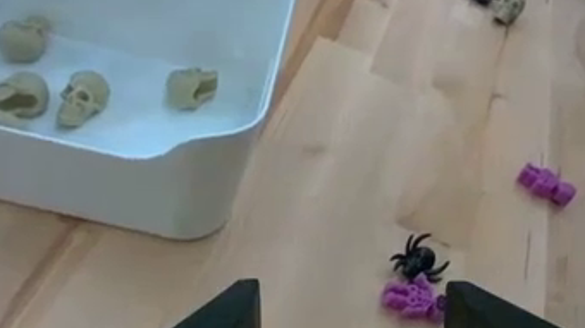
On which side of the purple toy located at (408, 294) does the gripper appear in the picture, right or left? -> left
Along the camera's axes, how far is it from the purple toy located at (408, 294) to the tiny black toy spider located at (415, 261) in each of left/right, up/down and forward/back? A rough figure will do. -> 7 mm right, 14 mm up and 17 mm forward
